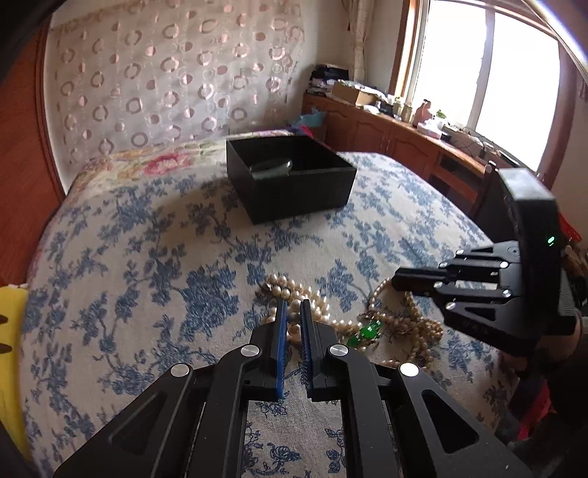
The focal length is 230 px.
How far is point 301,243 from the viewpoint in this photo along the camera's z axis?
8.97 inches

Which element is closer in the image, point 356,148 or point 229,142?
point 229,142

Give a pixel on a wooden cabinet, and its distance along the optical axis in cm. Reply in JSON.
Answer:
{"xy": [386, 128], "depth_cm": 128.8}

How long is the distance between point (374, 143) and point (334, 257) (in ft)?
5.026

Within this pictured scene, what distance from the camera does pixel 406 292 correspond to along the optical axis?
0.630 ft

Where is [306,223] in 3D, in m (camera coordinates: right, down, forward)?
(0.015, -0.030, 0.252)

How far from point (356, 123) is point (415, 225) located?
1.566 meters

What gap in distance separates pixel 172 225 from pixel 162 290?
0.286ft

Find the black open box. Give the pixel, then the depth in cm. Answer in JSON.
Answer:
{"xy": [290, 176], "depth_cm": 21.4}

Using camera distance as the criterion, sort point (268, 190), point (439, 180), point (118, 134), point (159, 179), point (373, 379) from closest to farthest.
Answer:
point (373, 379) < point (268, 190) < point (159, 179) < point (439, 180) < point (118, 134)

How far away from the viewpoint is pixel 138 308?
0.152 m

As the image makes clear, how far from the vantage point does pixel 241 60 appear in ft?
4.587

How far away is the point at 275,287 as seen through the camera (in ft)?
0.593

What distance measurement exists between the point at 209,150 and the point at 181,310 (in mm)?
1149

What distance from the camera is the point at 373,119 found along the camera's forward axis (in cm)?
135.5

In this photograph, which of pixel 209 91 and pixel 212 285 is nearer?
pixel 212 285

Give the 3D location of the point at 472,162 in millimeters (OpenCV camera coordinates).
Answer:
(1019, -501, 915)

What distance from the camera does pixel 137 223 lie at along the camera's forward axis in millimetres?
222

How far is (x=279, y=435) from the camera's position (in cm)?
10.5
